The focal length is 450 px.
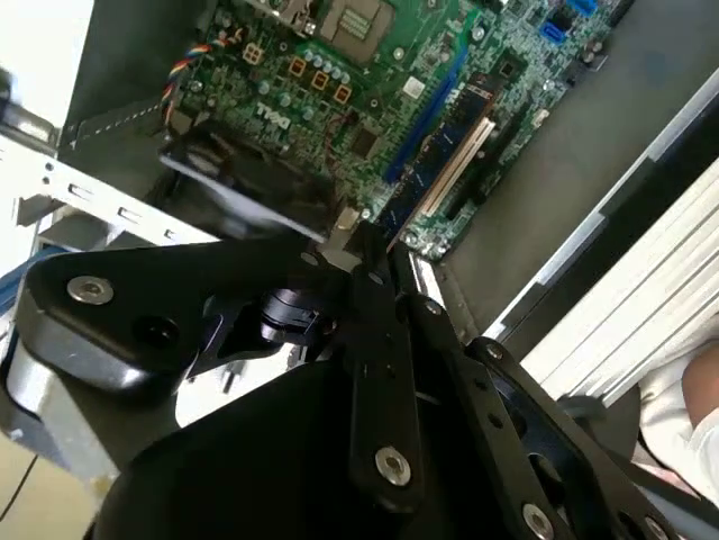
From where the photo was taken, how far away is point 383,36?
31.0cm

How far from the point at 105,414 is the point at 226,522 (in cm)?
2.5

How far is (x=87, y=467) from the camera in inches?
2.43

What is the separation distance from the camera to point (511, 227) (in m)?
0.32

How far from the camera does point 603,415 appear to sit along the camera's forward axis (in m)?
0.52

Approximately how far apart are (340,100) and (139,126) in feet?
0.45

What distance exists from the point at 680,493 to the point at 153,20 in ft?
1.94

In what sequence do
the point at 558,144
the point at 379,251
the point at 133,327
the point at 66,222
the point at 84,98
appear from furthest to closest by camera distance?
the point at 66,222
the point at 558,144
the point at 84,98
the point at 379,251
the point at 133,327

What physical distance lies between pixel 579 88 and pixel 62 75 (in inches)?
12.57

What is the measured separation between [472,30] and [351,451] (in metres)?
0.32

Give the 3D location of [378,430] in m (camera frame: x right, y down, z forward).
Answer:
(0.003, 0.025, 0.068)

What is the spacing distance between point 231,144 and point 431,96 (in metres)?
0.15

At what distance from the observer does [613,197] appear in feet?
0.69

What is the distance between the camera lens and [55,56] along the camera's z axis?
184 millimetres

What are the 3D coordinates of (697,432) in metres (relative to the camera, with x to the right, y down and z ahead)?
(0.546, 0.263, 0.709)

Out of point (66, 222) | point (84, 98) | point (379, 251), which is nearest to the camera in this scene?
point (379, 251)

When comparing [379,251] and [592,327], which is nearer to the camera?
[379,251]

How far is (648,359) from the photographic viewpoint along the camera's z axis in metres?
0.48

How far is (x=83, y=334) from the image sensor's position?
0.206 ft

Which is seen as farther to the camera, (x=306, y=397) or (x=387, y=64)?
(x=387, y=64)

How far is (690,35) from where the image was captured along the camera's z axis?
0.804ft

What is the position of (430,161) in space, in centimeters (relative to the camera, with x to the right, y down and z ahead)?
(2.5, -3.7, 15.1)

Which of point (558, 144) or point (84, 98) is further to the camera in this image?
point (558, 144)
